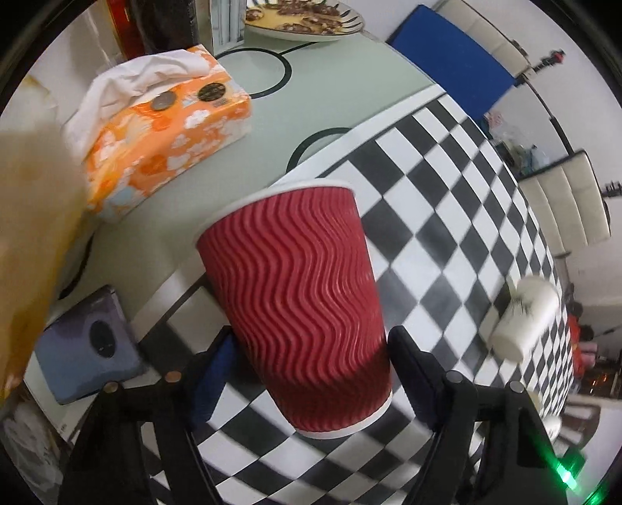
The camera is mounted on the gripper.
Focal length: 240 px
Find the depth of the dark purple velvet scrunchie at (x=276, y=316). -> I'd need a view that shows the dark purple velvet scrunchie, and this one doesn't.
Does this frame include the red ripple cup? -> yes
